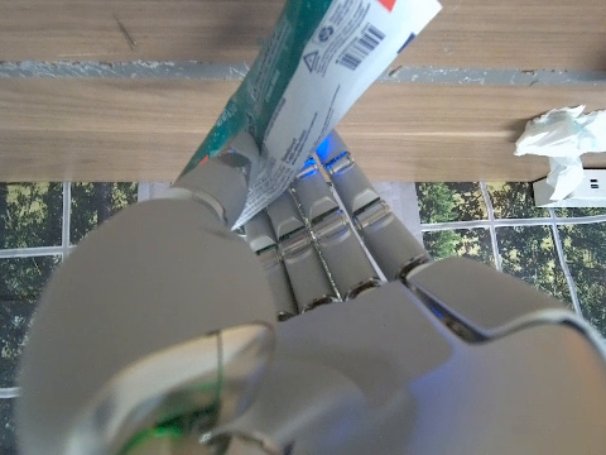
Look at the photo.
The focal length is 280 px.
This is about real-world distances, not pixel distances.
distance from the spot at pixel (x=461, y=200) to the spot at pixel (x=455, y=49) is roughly 34 cm
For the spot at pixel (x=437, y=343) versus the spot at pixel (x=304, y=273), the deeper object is the spot at pixel (x=304, y=273).
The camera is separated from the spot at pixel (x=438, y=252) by 47 cm.
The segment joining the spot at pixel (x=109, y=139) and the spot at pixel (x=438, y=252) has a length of 50 cm.
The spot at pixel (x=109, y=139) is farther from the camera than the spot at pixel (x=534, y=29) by 15 cm.
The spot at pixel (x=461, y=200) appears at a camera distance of 49 cm.
